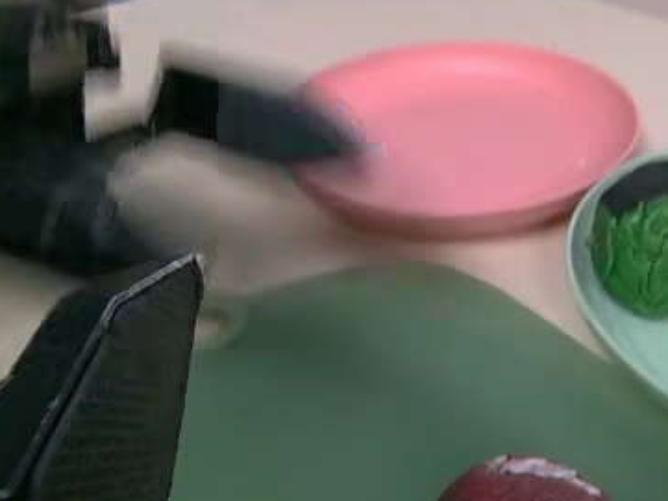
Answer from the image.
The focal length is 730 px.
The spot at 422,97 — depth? 44.8 cm or so.
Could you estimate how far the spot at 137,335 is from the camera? 7.9 cm or so.
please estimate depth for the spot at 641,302 Around 26.4 cm.
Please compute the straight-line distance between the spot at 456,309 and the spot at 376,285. They're about 3.7 cm apart.
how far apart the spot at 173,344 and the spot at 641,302 About 22.0 cm.
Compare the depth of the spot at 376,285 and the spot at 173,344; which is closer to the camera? The nearer one is the spot at 173,344.
